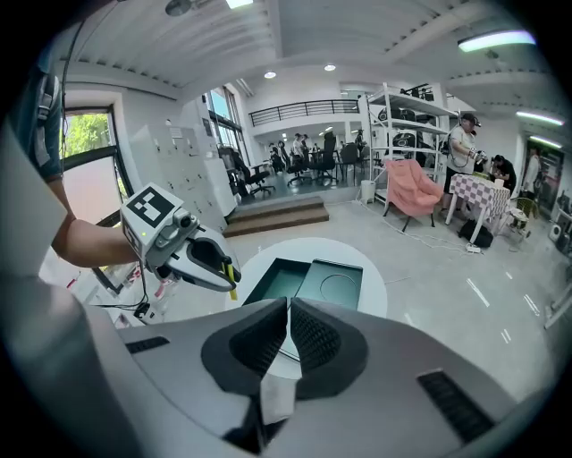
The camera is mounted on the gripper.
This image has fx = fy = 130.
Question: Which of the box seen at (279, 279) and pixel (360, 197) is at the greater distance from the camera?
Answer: Pixel (360, 197)

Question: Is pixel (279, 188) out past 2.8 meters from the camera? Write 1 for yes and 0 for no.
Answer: 1

